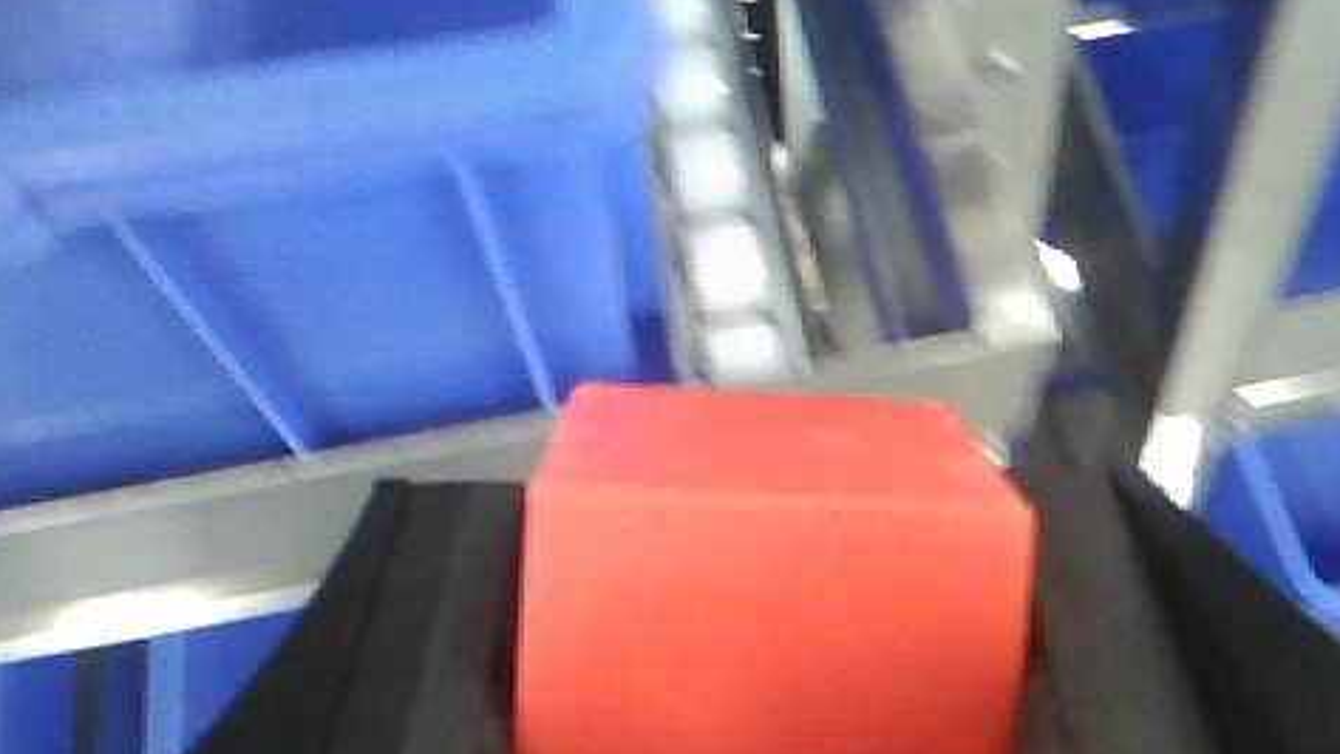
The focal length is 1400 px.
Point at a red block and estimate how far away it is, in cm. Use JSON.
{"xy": [777, 585], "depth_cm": 9.1}
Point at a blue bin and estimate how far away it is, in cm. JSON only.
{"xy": [256, 26], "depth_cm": 49.1}
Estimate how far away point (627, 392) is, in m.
0.120
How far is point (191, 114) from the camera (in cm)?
25.7
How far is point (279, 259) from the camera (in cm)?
31.2
